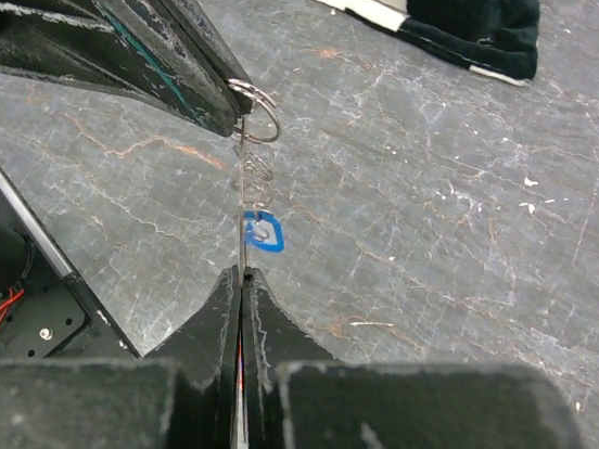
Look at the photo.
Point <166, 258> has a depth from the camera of 413 millimeters.
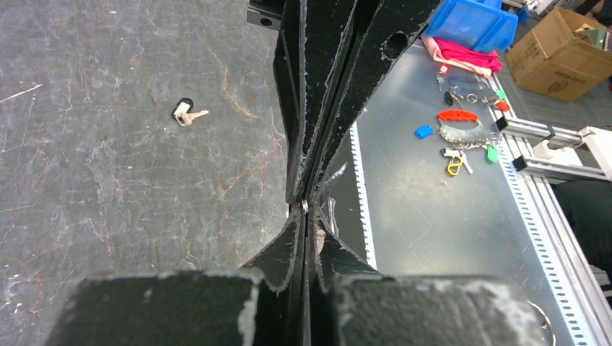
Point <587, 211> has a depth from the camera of 643 millimeters.
